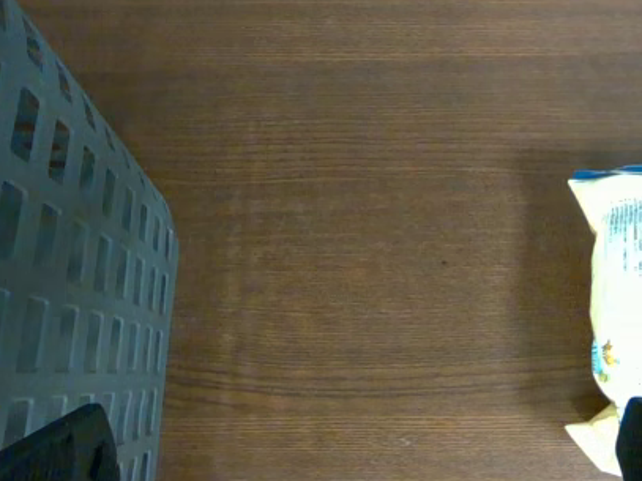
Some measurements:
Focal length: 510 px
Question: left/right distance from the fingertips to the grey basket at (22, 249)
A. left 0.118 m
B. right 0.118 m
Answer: A.

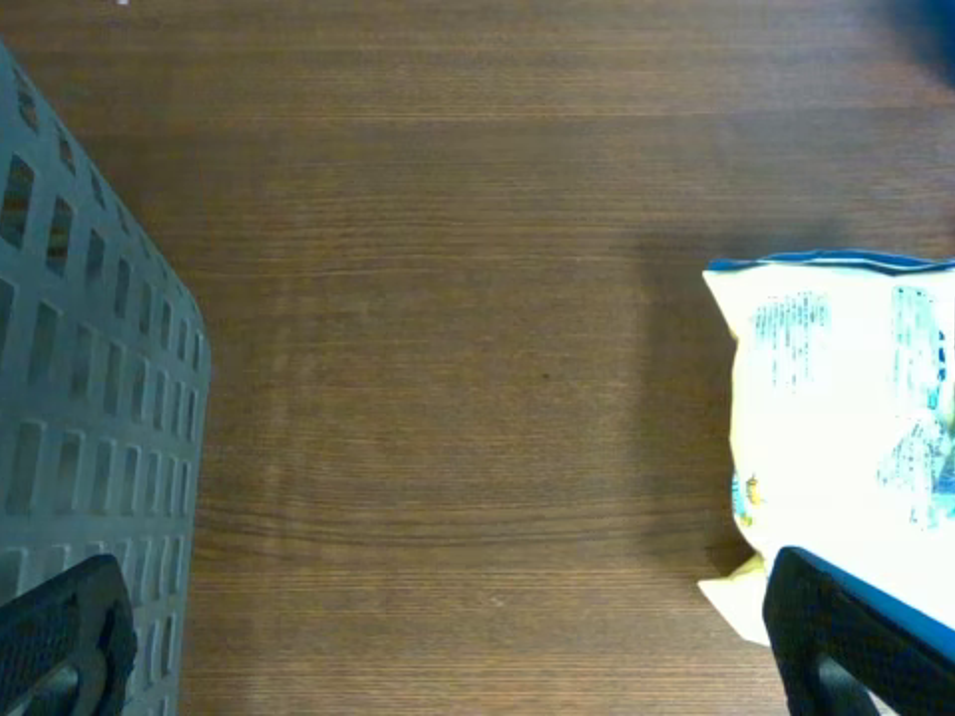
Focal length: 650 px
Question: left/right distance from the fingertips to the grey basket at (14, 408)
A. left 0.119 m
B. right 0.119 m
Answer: A.

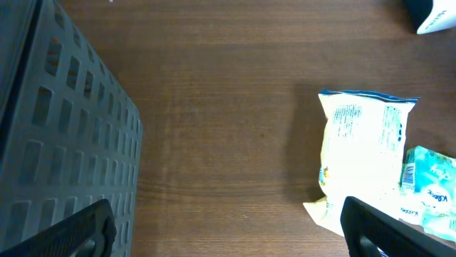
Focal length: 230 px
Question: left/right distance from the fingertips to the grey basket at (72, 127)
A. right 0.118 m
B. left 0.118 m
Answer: B.

